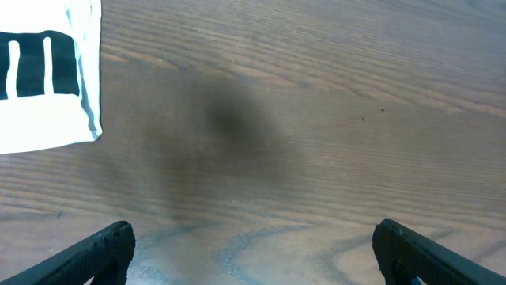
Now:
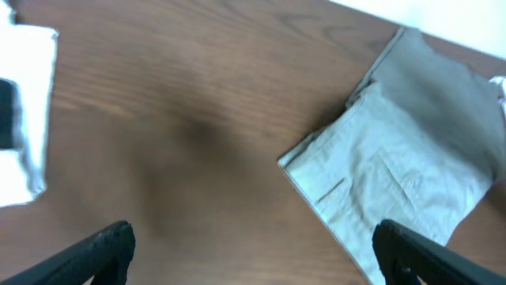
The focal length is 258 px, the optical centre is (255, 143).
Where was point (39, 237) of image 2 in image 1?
[102, 171]
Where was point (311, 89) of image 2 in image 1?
[348, 40]
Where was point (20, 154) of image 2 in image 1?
[80, 99]
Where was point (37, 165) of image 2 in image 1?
[94, 111]
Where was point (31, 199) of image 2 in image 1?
[92, 139]
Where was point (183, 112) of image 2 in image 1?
[221, 64]
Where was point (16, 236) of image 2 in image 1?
[84, 169]
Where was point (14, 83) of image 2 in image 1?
[72, 37]
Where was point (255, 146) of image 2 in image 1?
[292, 95]
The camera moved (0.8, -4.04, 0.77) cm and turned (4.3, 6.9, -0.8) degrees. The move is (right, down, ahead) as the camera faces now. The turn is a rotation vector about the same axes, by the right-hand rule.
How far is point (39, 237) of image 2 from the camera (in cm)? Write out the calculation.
Same point in image 1: (102, 171)
Lens distortion: small
Without the rotation = (102, 171) rotated by (-4.3, -6.9, 0.8) degrees = (54, 192)
Shift in y = 192 - 237 = -45 px
Pixels from centre = 192 - 143 = 49 px
Depth = (focal length * move down - pixels from centre * move ahead) / shift = (258 * (-4.04) - 49 * 0.77) / (-45) = (-1042.32 - 37.73) / (-45) = -1080.05 / (-45) = 24.0 cm
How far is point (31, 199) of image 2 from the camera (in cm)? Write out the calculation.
Same point in image 1: (92, 139)
Lens distortion: small
Without the rotation = (92, 139) rotated by (-4.3, -6.9, 0.8) degrees = (44, 156)
Shift in y = 156 - 199 = -43 px
Pixels from centre = 156 - 143 = 13 px
Depth = (focal length * move down - pixels from centre * move ahead) / shift = (258 * (-4.04) - 13 * 0.77) / (-43) = (-1042.32 - 10.01) / (-43) = -1052.33 / (-43) = 24.5 cm
